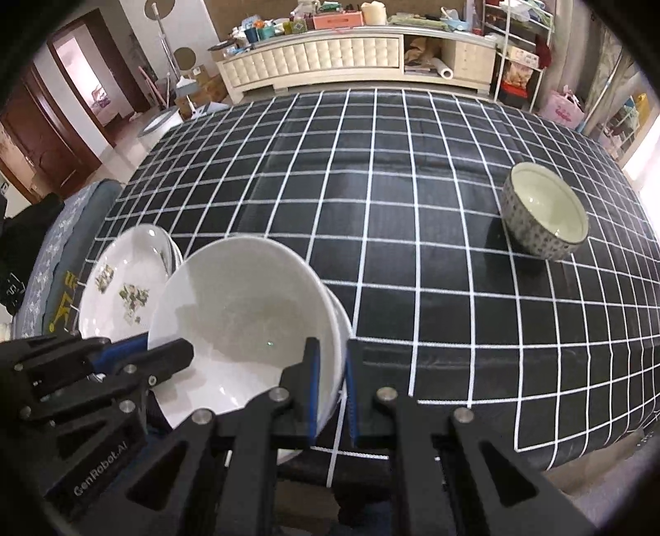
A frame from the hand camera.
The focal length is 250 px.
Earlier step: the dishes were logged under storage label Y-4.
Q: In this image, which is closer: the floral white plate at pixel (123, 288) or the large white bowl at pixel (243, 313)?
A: the large white bowl
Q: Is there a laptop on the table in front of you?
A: No, there is no laptop on the table.
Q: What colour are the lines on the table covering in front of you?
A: White
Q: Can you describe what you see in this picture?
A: A black gripper is next to white dishes on a table with a dark checked covering, with a smaller patterned bowl farther off and a cluttered room behind.
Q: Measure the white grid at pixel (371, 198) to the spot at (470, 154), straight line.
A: 165 mm
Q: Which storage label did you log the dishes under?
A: Y-4
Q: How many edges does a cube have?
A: Twelve edges
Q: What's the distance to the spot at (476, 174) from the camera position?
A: 250 mm
